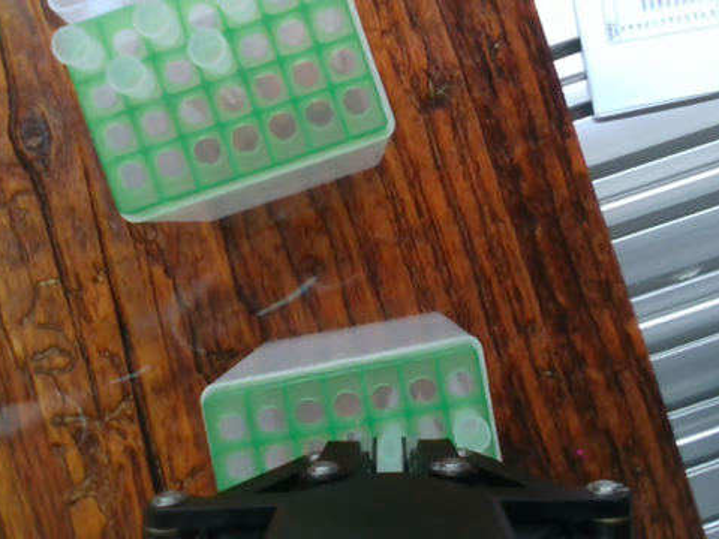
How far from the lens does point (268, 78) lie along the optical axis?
29.0 centimetres

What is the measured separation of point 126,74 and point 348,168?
0.445 feet

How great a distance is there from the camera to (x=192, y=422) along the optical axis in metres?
0.435

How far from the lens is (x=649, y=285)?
426mm

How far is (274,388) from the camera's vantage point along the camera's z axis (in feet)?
0.918

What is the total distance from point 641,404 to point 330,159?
267 millimetres

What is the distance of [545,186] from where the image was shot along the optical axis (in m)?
0.423

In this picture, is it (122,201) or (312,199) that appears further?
(312,199)

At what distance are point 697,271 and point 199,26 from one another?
332 mm

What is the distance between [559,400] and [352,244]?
6.53 inches

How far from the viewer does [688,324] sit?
42.7cm

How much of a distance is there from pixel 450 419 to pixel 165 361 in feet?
0.701

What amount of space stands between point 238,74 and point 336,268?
0.543ft

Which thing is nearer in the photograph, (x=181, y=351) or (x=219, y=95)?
(x=219, y=95)

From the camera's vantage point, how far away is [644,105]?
419 millimetres

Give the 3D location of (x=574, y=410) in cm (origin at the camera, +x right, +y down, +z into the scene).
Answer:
(13.8, 9.1, 42.8)

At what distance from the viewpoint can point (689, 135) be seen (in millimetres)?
421

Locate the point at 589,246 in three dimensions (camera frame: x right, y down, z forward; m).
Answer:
(0.147, -0.015, 0.423)

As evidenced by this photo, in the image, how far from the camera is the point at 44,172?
0.431 metres

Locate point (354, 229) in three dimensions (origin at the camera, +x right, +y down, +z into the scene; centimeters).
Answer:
(-0.3, -2.5, 42.8)
